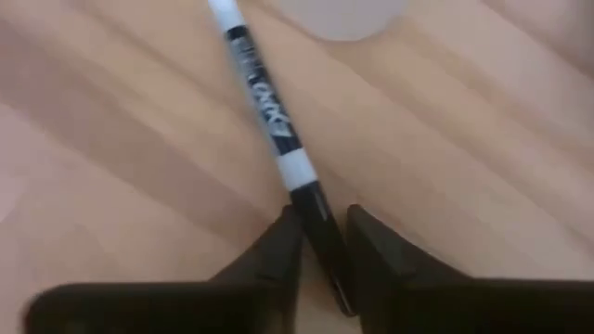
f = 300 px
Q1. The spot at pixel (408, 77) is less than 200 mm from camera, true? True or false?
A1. true

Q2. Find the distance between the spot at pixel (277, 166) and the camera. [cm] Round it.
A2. 10 cm from the camera.

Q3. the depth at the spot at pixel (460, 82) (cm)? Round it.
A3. Roughly 10 cm.

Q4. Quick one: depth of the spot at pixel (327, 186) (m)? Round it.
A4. Approximately 0.10 m.

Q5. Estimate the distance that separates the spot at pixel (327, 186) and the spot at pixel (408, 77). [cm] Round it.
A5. I get 4 cm.

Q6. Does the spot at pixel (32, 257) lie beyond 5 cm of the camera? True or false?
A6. true

